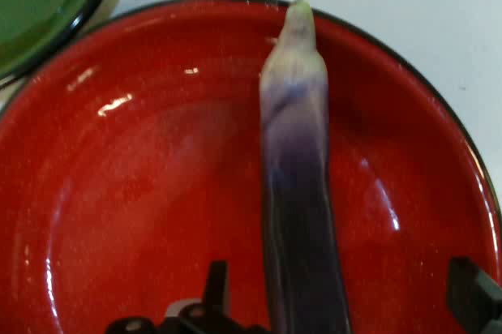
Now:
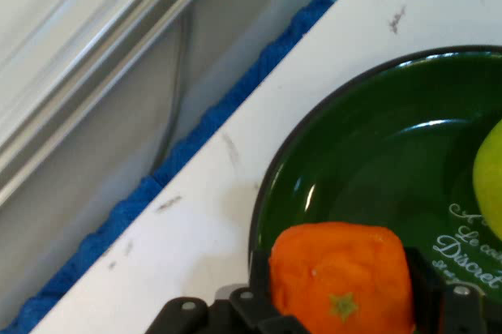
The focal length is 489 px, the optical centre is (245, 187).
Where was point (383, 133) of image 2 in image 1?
out of view
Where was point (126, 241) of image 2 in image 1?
out of view
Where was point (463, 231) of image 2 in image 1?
out of view
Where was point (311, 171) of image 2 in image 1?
out of view
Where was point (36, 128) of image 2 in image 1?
out of view
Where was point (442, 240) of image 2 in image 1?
out of view
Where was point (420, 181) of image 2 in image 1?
out of view
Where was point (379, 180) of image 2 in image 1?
out of view
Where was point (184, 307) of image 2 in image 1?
on the gripper
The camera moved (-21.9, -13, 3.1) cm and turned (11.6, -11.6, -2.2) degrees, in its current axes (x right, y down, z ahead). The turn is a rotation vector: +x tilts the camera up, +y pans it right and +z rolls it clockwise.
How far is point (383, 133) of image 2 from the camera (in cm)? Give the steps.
In image 1: out of view, so can't triangulate
Estimated depth: about 28.8 cm
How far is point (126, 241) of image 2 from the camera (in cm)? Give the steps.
In image 1: out of view, so can't triangulate
Estimated depth: about 32.2 cm
